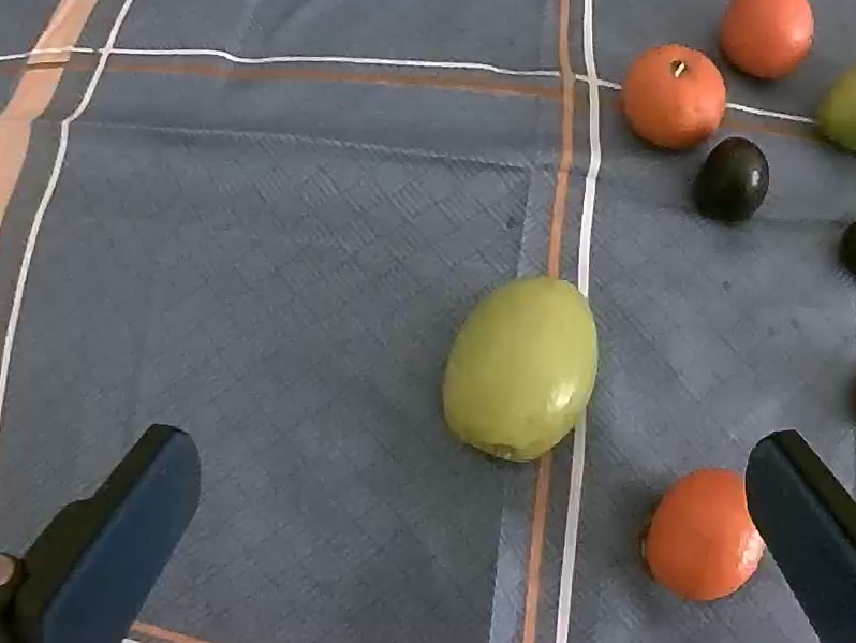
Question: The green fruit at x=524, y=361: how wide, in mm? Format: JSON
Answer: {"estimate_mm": 38}

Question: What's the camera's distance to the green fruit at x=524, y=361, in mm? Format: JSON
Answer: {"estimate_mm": 163}

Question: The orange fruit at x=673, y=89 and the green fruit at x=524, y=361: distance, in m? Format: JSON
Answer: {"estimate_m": 0.10}

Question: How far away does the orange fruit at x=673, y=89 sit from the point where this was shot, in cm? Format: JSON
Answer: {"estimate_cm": 20}

